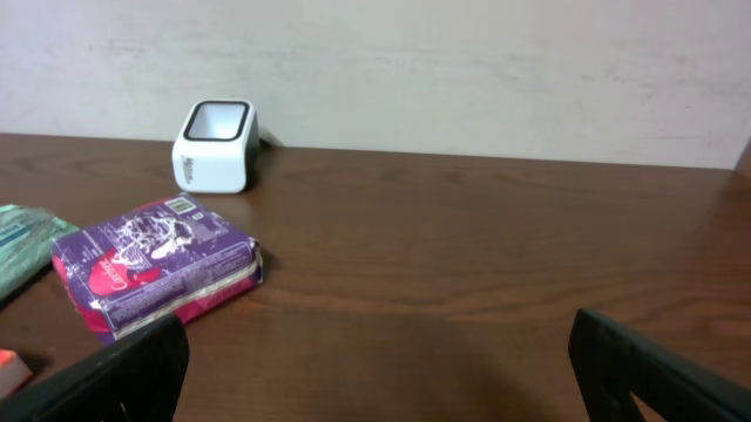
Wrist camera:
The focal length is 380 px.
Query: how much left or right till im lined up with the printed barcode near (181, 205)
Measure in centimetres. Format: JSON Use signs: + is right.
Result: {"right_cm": -17.8}
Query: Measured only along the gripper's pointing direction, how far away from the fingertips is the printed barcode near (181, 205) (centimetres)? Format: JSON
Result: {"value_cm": 24.7}
